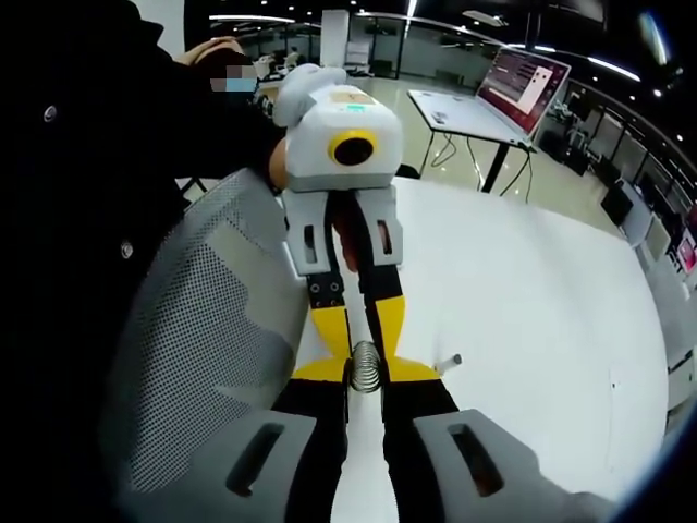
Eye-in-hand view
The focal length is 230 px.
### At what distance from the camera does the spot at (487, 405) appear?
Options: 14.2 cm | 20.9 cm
20.9 cm

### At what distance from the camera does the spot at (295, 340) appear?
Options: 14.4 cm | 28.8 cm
28.8 cm

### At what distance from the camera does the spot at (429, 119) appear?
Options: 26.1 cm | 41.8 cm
41.8 cm

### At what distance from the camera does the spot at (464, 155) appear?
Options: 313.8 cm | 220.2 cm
220.2 cm

